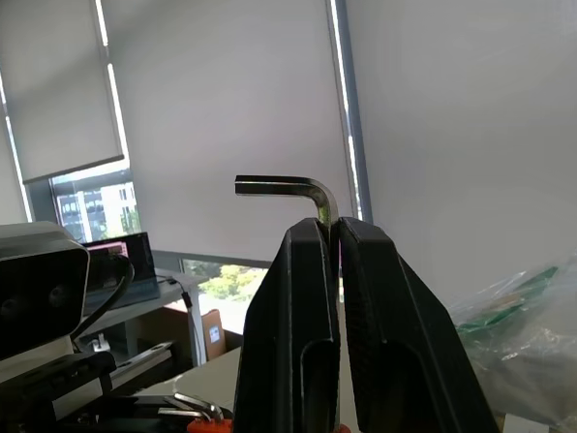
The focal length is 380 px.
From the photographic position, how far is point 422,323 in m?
0.06

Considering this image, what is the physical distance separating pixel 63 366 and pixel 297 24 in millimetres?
1013

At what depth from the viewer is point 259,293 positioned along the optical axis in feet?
0.23

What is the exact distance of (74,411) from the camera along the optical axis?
136 millimetres

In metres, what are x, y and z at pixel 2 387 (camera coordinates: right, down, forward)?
(-0.105, 0.063, 0.135)

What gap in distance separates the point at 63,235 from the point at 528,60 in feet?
2.59

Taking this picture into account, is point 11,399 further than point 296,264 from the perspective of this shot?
Yes

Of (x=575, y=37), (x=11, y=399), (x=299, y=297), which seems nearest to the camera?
(x=299, y=297)

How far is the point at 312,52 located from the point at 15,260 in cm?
95.9

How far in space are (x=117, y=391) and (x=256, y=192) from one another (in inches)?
4.49

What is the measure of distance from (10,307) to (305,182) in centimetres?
11.6

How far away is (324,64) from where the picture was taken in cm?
95.7

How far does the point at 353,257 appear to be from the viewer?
0.08m

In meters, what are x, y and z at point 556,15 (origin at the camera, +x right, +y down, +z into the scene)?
(0.448, -0.336, 0.646)

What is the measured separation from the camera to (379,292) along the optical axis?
68 millimetres

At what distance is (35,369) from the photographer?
14.8 cm

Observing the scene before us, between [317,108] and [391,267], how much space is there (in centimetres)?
97.0

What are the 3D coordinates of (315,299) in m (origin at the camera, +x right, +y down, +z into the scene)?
(0.005, 0.014, 0.065)

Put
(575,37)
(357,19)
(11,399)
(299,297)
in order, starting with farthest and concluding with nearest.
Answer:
(357,19) → (575,37) → (11,399) → (299,297)

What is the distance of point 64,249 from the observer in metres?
0.15

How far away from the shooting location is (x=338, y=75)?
928 millimetres

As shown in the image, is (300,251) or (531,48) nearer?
(300,251)

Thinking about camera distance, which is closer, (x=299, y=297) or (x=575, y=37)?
(x=299, y=297)
